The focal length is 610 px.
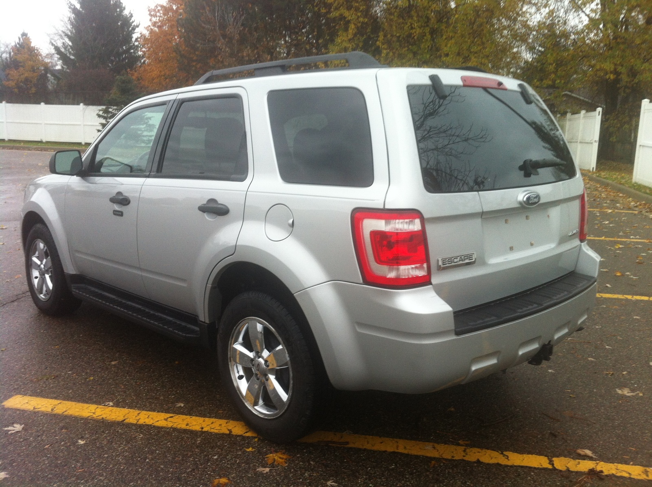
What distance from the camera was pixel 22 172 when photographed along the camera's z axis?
17.6 metres

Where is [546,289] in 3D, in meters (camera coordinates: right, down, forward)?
(1.18, 0.25, 3.25)

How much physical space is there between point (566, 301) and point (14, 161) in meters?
22.6

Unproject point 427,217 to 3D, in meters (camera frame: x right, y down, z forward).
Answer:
(0.45, -0.11, 2.66)

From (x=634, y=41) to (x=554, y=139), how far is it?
23.7 metres

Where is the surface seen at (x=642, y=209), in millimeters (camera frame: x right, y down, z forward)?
(6222, -664, 11922)

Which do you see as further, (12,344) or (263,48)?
(263,48)

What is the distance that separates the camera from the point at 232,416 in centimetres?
360

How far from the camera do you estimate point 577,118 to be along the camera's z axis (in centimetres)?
2406

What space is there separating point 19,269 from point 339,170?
18.1 feet

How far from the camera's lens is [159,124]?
4.06 m

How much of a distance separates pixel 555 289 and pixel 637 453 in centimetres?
93

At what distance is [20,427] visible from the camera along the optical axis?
3455 mm

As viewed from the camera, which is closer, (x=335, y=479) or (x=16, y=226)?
(x=335, y=479)

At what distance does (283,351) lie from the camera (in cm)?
307

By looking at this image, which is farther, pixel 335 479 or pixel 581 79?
pixel 581 79

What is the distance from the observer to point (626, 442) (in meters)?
3.26

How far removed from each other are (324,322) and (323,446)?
0.87m

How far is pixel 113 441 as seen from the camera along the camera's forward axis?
330 centimetres

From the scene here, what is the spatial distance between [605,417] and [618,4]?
23522 mm

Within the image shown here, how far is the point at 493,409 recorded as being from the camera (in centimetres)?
365

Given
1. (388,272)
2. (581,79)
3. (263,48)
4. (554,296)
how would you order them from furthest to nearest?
(263,48) → (581,79) → (554,296) → (388,272)

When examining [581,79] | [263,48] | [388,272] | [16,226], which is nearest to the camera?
[388,272]
